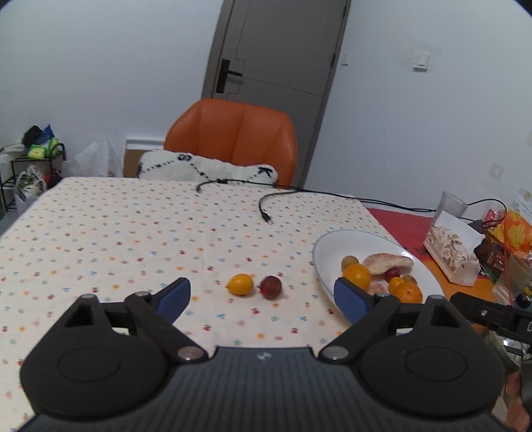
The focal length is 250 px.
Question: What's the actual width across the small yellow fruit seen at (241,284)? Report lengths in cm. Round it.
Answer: Just about 3 centimeters.

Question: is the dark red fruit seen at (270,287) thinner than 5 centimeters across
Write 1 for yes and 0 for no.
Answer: 1

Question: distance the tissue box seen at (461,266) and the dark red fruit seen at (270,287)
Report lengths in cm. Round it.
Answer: Roughly 38 centimeters in a straight line.

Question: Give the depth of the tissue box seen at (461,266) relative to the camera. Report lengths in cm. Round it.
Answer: That's 36 centimeters.

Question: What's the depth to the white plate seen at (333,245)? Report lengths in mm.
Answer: Maybe 350 millimeters.

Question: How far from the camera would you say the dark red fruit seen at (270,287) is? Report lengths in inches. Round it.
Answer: Depth: 10 inches.

